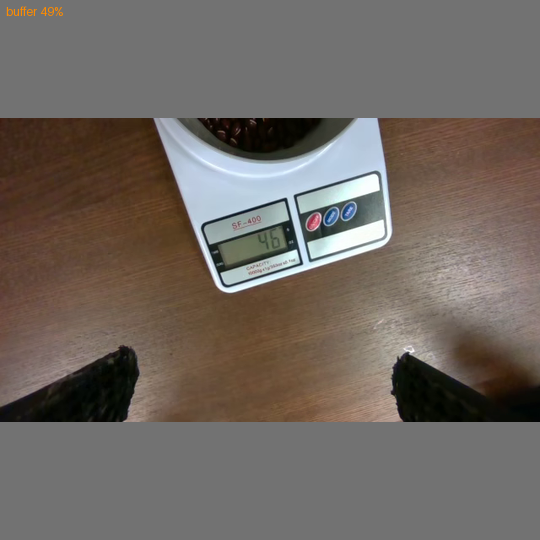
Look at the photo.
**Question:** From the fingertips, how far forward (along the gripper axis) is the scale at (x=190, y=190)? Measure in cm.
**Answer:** 13.4 cm or so.

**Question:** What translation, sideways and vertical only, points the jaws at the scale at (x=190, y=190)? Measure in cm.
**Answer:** The move is 5.8 cm left and 3.7 cm up.

